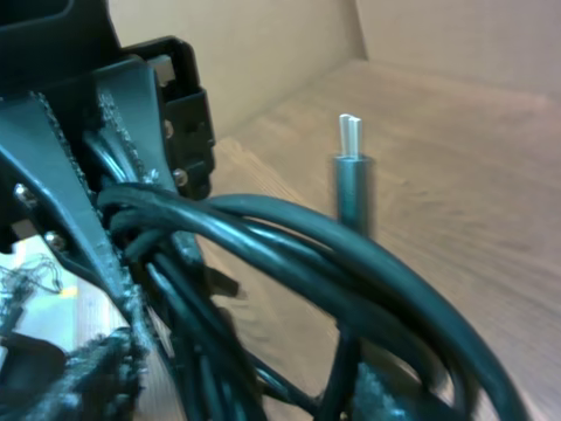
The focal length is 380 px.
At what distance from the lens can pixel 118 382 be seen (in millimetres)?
68

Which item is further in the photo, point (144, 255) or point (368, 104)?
point (368, 104)

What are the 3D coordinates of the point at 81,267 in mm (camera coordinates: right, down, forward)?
(-66, 19, 119)

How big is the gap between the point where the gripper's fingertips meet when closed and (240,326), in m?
0.400

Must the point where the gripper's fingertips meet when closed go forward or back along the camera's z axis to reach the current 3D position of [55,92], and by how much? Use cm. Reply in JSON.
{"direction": "forward", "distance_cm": 2.0}

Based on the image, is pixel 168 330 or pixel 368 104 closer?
pixel 168 330

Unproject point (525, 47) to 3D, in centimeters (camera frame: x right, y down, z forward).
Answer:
(36.0, -24.1, 58.9)

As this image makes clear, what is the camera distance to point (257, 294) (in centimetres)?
50.6

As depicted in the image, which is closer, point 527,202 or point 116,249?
point 116,249

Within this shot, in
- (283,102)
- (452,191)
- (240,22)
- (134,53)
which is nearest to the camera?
(134,53)

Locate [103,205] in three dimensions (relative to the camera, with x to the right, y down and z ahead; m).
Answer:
(-0.045, -0.001, 0.093)

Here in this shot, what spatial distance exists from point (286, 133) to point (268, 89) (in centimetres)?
18.9

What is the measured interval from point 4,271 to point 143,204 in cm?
330.4

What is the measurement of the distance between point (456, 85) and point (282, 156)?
338 mm

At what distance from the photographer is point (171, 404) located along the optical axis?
0.427 m

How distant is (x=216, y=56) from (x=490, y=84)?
546 mm

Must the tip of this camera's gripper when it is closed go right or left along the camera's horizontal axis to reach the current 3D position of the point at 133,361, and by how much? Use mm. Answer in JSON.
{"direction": "left", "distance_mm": 22}

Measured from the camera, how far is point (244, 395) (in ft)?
0.292

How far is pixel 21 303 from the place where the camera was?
2272 millimetres

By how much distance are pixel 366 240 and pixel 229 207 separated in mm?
28

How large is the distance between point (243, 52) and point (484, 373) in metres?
0.895

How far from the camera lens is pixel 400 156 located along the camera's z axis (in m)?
0.617

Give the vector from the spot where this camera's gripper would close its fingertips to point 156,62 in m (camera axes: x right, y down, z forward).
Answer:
(-0.040, -0.092, 0.048)

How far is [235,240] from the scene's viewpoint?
0.073 metres

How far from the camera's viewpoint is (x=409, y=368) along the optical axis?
78 millimetres

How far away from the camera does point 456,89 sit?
2.309 feet

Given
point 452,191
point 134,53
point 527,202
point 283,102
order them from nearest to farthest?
point 134,53
point 527,202
point 452,191
point 283,102
